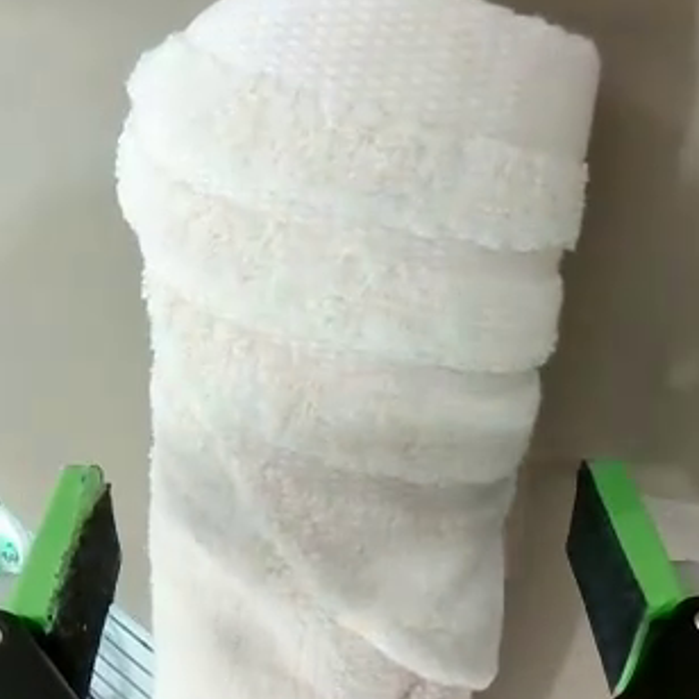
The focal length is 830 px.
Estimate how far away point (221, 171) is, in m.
0.116
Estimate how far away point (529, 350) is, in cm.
12.6
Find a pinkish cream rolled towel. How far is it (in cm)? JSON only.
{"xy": [359, 323], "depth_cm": 11.5}
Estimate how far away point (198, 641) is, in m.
0.143
